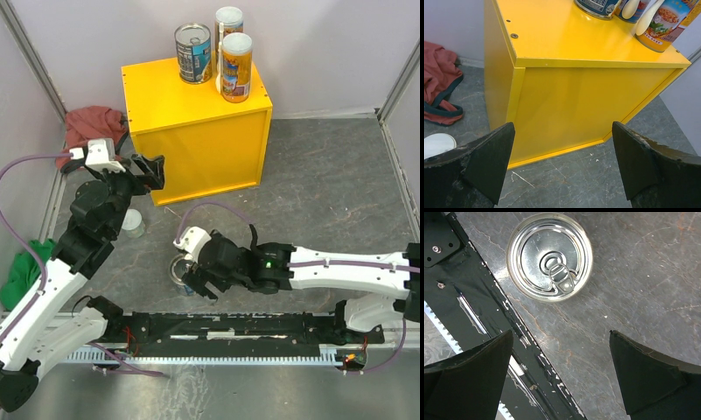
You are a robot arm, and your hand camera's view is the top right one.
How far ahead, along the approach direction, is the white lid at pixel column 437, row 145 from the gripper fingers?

71 millimetres.

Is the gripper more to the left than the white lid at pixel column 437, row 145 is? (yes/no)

No.

